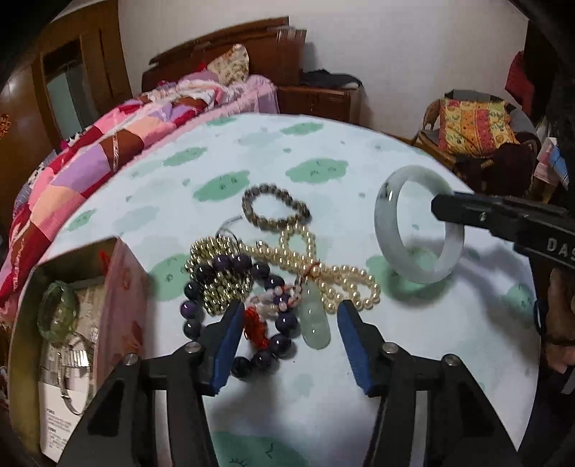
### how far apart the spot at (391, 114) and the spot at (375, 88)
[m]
0.25

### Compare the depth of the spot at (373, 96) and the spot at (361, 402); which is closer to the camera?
spot at (361, 402)

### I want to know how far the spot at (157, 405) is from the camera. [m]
0.09

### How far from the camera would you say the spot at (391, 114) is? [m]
1.39

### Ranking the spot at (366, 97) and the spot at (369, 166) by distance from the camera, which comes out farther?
spot at (366, 97)

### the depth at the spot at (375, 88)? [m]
1.28

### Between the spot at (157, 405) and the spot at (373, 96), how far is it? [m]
1.93

